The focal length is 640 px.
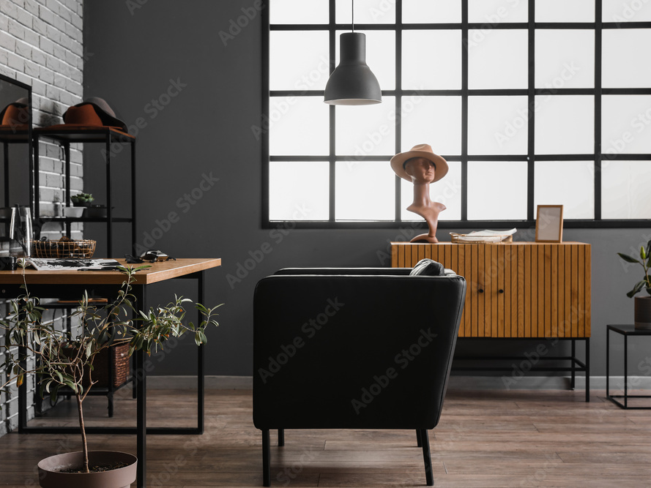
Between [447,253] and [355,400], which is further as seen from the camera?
[447,253]

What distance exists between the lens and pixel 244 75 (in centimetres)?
455

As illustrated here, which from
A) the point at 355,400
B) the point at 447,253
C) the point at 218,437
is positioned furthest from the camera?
the point at 447,253

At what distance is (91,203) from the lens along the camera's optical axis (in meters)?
4.47

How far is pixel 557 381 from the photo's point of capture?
14.6 feet

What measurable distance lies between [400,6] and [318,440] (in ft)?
9.91

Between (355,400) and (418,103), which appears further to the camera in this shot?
(418,103)

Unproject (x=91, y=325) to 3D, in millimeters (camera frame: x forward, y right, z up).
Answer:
(4453, -1606, -559)

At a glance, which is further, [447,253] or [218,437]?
[447,253]

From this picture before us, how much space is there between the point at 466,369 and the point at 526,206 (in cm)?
123

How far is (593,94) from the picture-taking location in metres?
4.48

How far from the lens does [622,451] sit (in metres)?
3.12

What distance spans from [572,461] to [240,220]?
104 inches

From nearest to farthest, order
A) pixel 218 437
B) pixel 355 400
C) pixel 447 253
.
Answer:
pixel 355 400 < pixel 218 437 < pixel 447 253

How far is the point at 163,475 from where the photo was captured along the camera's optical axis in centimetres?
285

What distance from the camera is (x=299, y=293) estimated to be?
2559mm

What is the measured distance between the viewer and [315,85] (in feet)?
15.1

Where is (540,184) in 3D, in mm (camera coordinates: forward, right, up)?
(4538, 1526, 420)

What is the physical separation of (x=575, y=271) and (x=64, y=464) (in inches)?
123

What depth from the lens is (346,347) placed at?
261 centimetres

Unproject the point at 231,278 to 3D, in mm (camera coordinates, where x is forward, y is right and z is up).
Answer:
(4578, -665, -244)

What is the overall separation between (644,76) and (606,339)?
1.85 metres

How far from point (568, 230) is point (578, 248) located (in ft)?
1.46
